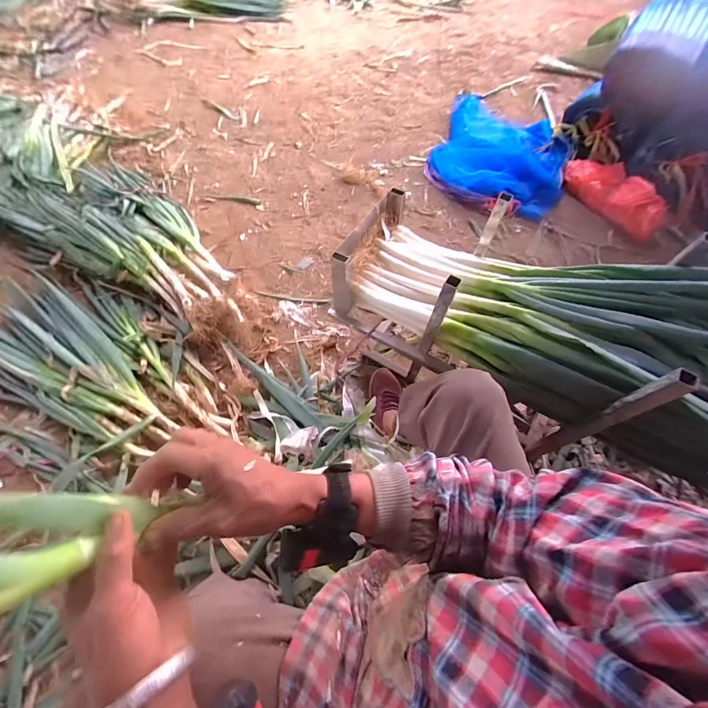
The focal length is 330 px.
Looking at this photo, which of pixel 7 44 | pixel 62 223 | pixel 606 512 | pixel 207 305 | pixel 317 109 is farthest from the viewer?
pixel 7 44

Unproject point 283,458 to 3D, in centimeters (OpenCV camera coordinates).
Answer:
(-15.8, 23.2, 74.0)

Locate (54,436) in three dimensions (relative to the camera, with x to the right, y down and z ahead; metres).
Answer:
(-0.735, 0.203, 0.814)

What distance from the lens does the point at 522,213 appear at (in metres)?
1.10

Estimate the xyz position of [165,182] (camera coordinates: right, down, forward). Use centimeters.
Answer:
(-71.5, -65.2, 125.8)

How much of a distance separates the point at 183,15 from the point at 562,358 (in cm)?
260.4

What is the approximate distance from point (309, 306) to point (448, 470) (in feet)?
2.62

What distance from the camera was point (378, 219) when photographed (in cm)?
79.7

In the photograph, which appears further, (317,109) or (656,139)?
(317,109)

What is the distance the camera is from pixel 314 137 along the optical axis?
139.8 centimetres

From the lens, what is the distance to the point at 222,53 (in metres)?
1.71

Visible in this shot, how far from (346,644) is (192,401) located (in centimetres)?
63.6

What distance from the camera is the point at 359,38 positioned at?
1.72 metres

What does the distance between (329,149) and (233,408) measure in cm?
112.1

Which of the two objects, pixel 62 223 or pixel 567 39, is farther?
pixel 567 39

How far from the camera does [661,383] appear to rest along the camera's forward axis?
44.6 cm

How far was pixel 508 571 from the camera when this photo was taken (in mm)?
255

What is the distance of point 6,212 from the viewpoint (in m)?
1.06

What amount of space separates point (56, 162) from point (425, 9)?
1976 millimetres

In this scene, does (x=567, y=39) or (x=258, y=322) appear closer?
(x=258, y=322)

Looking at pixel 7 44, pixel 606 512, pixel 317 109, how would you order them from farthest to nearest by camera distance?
1. pixel 7 44
2. pixel 317 109
3. pixel 606 512

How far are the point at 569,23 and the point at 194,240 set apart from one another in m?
1.98

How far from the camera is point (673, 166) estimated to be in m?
0.86
